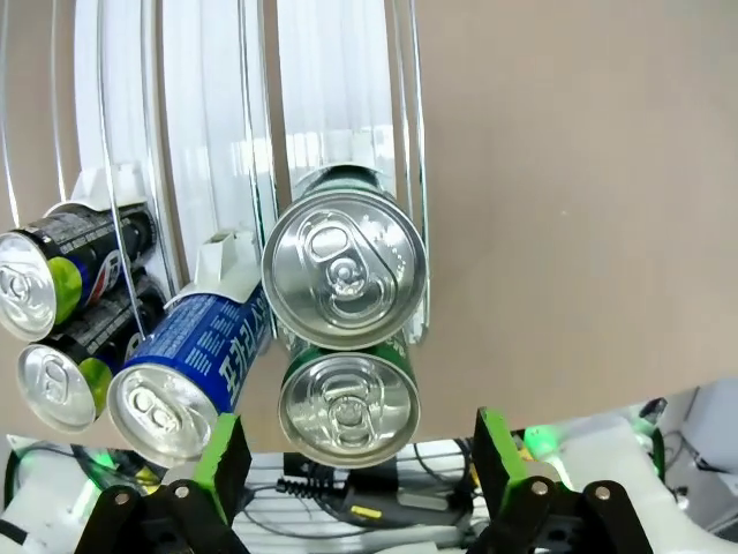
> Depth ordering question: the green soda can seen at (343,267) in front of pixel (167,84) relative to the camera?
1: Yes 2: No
1
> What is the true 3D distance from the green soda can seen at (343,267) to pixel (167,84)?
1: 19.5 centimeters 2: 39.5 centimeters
1
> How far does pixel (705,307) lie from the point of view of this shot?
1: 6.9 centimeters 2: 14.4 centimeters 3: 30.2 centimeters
3
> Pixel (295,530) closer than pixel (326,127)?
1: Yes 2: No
2
